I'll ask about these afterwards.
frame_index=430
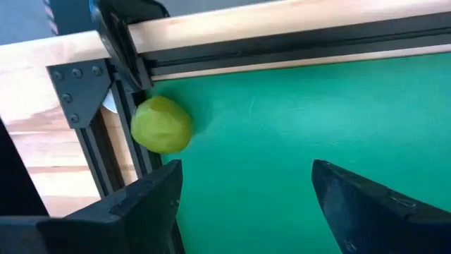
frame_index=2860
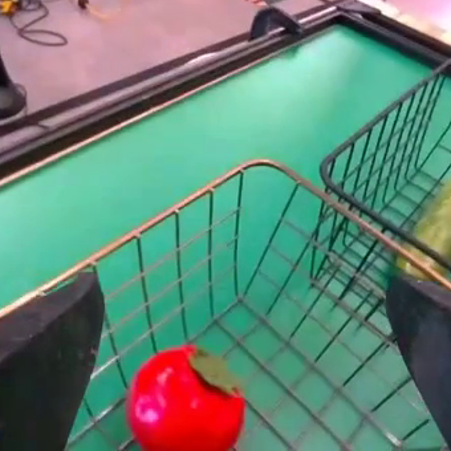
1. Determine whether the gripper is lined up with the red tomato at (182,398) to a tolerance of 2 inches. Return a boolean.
False
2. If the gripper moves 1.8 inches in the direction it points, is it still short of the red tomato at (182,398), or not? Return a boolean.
True
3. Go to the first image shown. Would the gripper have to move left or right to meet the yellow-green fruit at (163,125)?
Left
